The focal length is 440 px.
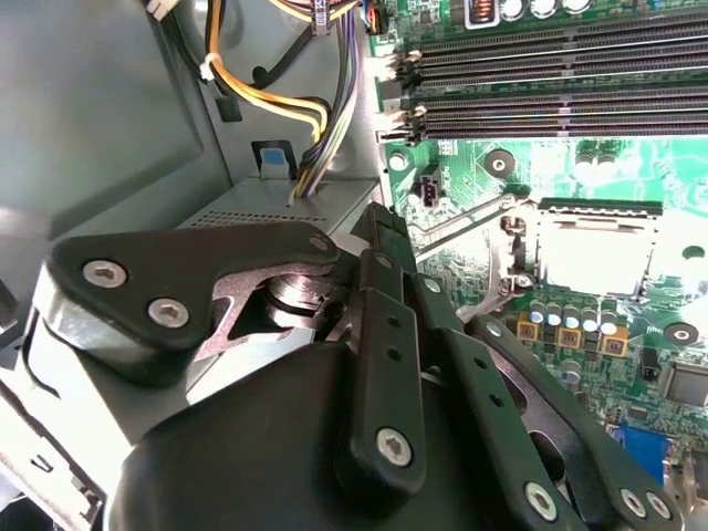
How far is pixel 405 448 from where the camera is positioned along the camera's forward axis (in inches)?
2.53

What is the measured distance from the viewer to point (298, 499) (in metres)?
0.058

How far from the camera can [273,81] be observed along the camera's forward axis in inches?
8.35

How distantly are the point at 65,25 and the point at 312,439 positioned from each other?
0.192 metres

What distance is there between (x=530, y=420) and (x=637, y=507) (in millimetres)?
26

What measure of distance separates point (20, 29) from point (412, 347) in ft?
0.599

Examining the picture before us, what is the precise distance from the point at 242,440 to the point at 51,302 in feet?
0.122

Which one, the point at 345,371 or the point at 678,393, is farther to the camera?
the point at 678,393

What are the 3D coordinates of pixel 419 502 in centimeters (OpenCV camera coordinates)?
(1.0, 3.6, 6.5)

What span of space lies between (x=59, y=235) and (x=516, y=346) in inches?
6.95

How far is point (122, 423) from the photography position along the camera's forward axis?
0.209 feet

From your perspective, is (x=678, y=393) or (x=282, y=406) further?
(x=678, y=393)

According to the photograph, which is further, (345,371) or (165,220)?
(165,220)

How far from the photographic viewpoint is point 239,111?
23.0 centimetres

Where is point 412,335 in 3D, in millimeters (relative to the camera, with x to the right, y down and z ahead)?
(12, 15, 92)

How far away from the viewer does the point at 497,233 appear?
19.3 centimetres

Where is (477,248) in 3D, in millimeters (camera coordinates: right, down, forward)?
(58, -7, 204)

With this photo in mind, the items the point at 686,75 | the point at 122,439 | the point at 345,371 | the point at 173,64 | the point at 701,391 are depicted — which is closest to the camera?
the point at 122,439

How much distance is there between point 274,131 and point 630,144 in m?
0.160

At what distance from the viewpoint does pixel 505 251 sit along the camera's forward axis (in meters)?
0.195

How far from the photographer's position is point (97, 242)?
0.078 metres

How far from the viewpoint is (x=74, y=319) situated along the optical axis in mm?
67

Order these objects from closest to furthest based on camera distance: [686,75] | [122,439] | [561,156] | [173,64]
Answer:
[122,439] → [686,75] → [561,156] → [173,64]
